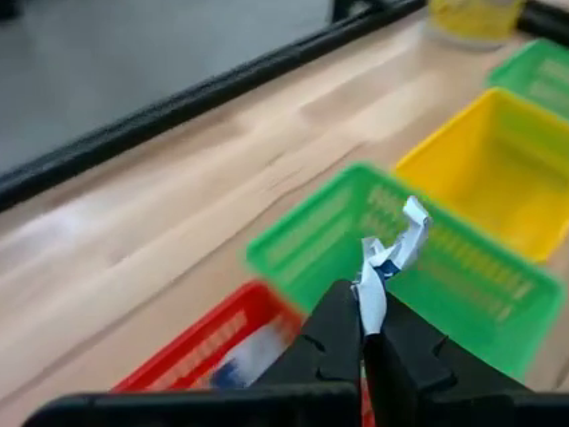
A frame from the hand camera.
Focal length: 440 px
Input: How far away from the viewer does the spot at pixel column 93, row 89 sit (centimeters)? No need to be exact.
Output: 197 cm
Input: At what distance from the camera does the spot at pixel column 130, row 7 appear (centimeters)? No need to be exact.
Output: 246 cm
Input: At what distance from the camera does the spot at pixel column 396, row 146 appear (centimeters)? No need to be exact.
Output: 39 cm
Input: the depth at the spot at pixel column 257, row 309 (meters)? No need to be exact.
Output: 0.24 m
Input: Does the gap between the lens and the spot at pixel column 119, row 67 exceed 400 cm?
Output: no
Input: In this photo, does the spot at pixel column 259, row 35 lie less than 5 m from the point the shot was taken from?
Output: yes
